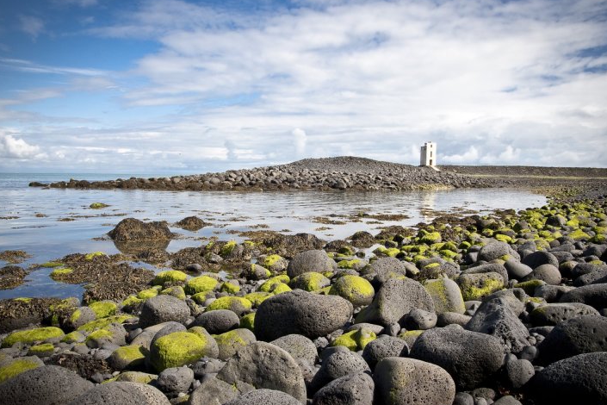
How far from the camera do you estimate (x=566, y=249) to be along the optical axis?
399 inches

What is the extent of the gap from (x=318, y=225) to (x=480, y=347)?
12468mm

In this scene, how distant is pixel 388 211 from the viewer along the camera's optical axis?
69.9ft

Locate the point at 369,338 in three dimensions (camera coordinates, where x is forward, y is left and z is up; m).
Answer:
(4.79, -0.74, -1.52)

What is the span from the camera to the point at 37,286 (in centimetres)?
789

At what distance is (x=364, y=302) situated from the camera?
6574 millimetres

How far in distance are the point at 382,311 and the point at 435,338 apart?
134 centimetres

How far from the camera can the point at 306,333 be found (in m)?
5.19

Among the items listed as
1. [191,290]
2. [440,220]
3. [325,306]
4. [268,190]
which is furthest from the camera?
[268,190]

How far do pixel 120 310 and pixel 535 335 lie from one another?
5815 millimetres

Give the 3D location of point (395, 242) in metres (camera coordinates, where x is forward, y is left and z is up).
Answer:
(12.45, -2.67, -1.16)

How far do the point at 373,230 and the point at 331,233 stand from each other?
1616mm

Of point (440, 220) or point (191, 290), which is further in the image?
point (440, 220)

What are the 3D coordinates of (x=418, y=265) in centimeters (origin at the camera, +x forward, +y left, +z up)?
(882, -235, -130)

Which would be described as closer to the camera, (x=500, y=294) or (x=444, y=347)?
(x=444, y=347)

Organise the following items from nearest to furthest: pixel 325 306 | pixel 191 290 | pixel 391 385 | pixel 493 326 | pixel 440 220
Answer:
pixel 391 385 < pixel 493 326 < pixel 325 306 < pixel 191 290 < pixel 440 220

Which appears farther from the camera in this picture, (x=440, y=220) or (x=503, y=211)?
(x=503, y=211)

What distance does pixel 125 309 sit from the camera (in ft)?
22.1

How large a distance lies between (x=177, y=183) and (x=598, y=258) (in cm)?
3721

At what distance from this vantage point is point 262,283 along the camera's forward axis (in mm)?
8174

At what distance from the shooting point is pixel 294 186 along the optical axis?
4145 centimetres

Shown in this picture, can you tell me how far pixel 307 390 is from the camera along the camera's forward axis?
396 centimetres

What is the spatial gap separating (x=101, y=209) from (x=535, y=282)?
19038 millimetres
